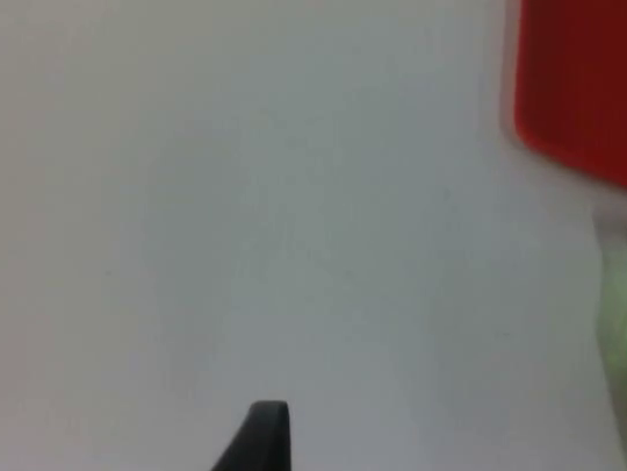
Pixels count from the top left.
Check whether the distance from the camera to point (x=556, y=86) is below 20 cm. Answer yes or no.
no

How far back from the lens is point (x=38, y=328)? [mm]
It's 385 mm away.

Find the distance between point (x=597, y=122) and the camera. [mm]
497 mm or so.

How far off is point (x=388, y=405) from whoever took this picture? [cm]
Looks like 40.7 cm.

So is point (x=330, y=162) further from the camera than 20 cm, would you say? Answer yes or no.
yes

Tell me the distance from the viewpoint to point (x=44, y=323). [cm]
The camera is 38.6 cm from point (x=44, y=323).

